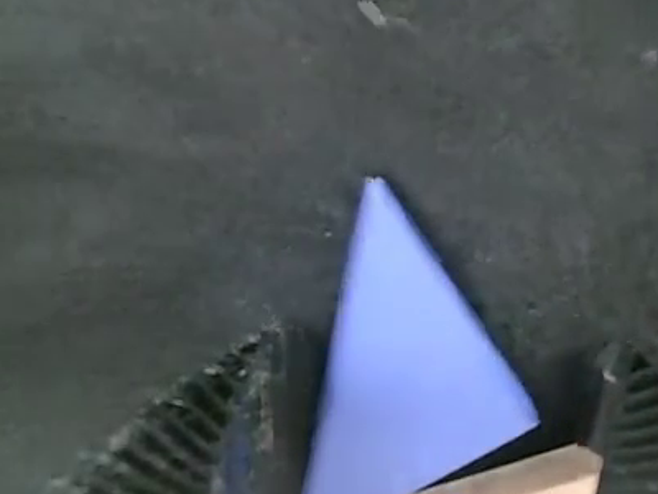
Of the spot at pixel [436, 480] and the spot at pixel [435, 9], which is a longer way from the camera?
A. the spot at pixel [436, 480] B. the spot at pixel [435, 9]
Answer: A
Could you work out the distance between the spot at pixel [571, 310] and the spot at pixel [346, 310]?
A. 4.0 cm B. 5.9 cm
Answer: A
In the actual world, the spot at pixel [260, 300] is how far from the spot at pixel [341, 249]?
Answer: 1.7 cm
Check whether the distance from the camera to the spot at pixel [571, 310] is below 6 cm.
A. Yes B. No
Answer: B
